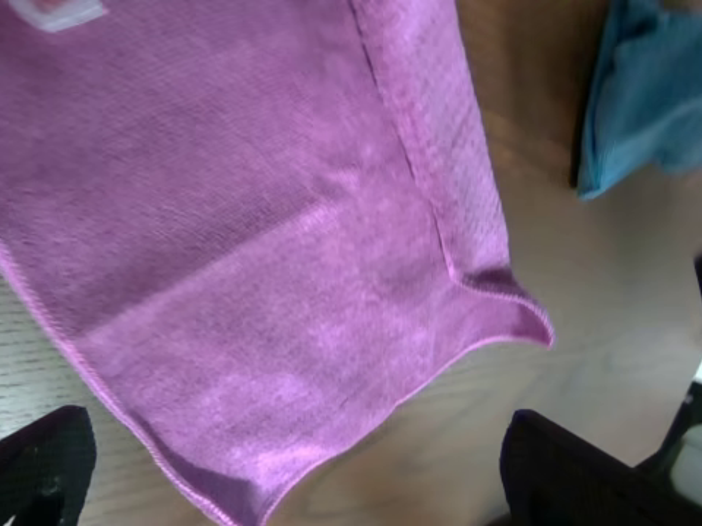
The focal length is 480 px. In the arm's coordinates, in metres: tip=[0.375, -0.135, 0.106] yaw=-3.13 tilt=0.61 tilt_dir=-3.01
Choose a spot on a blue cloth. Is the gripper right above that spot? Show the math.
Blue cloth: pixel (672, 122)
Spot straight below the gripper: (121, 254)
Offset right in the image ≈ 0.325 m
Offset up in the image ≈ 0.041 m
Image right, in the arm's axes = (cos(yaw), sin(yaw)) = (cos(-3.13), sin(-3.13)) = (-1.000, -0.012)
Image up, in the arm's axes = (-sin(yaw), cos(yaw)) = (0.012, -1.000)
Move = offset right · image right + offset up · image up = 0.325 · (-1.000, -0.012) + 0.041 · (0.012, -1.000) = (-0.325, -0.045) m
Goal = tip + move = (0.375, -0.135) + (-0.325, -0.045) = (0.050, -0.180) m
Length of the move = √((-0.325)² + (-0.045)²) = 0.328 m
Lined up (within 0.02 m)? 0.328 ≥ 0.02, so no
